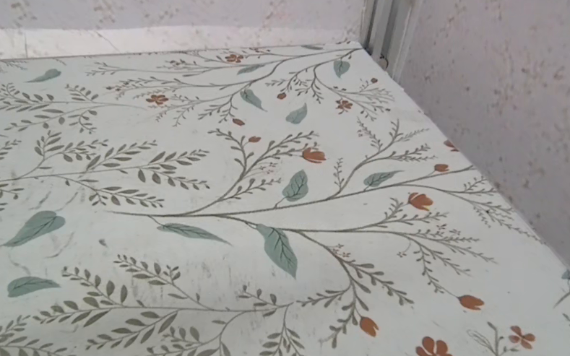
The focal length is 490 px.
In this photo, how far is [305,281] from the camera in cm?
24.2

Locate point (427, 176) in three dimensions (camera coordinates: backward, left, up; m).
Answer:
(-0.321, -0.092, 0.000)

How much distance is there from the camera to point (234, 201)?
0.28 m

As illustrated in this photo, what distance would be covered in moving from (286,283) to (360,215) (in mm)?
69

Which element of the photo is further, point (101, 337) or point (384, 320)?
point (384, 320)

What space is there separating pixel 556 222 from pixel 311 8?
0.975 ft

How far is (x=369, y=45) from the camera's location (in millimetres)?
512

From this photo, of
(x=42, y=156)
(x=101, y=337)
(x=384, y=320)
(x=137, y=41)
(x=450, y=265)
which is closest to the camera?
(x=101, y=337)

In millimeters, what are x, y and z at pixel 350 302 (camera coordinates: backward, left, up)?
(-234, -31, -58)

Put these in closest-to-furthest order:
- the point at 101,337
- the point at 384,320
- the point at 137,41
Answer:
the point at 101,337 < the point at 384,320 < the point at 137,41

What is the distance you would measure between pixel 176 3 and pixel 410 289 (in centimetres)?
34.4

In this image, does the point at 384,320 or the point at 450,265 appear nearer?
the point at 384,320

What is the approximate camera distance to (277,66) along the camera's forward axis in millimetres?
428

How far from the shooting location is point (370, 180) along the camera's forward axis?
1.031 ft

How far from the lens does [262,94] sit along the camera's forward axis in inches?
15.34

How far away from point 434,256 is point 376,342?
0.224 feet

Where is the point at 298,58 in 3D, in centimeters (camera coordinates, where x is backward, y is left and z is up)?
(-44.6, -1.1, 9.8)

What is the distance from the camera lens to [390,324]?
226mm

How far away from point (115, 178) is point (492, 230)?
22.5 cm

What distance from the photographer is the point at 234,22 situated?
19.32 inches

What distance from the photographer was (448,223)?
0.943ft

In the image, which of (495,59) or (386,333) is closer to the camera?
(386,333)

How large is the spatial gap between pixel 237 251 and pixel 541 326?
6.04 inches
